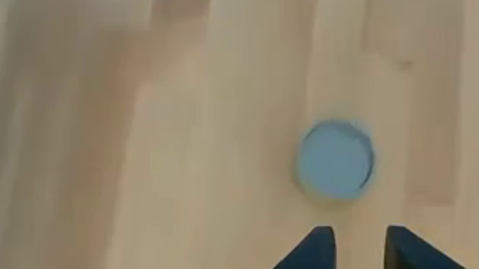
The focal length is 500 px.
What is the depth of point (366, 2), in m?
0.461
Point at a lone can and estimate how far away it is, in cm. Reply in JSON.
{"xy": [337, 162], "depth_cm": 40.0}
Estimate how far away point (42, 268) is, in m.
0.379
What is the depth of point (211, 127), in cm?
41.9
